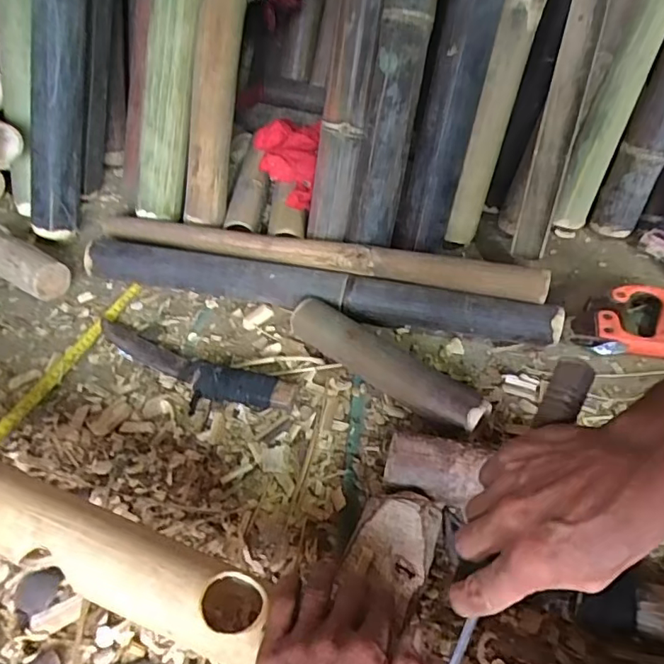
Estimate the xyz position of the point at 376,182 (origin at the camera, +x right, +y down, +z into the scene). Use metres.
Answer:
(0.058, -0.197, 0.707)

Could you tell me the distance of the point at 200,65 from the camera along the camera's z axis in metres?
0.746

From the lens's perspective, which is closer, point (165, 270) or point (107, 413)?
point (107, 413)

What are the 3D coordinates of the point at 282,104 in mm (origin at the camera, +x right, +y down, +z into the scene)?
(-101, -459, 1079)

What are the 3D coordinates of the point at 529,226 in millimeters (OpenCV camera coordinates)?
(280, -150, 760)

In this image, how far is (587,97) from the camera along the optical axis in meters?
0.760

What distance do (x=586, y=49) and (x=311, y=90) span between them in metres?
0.519

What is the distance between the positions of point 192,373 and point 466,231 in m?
0.457

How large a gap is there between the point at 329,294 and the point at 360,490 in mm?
262

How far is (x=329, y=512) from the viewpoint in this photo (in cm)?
55.2

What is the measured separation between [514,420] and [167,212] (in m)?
0.592

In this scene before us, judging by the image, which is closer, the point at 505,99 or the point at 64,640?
the point at 64,640

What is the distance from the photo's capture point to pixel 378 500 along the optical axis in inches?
20.18

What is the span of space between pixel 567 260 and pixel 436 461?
0.461 metres

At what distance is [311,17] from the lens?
1.050 meters

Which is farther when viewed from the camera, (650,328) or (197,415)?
(650,328)

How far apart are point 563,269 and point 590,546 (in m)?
0.599

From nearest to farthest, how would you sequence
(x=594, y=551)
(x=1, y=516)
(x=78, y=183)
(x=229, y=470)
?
(x=594, y=551) < (x=1, y=516) < (x=229, y=470) < (x=78, y=183)

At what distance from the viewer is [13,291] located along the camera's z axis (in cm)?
76.0

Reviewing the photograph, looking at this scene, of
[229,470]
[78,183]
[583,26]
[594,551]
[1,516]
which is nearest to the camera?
[594,551]

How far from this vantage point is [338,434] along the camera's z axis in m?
0.617

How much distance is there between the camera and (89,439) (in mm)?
606

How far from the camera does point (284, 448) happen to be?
1.952ft
